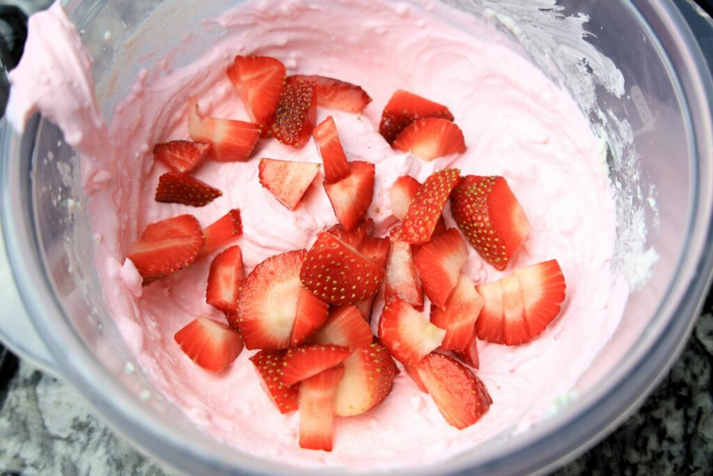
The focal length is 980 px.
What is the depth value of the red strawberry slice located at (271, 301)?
About 28.5 cm.
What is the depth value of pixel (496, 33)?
About 30.9 cm.
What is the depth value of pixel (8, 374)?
About 31.1 cm.
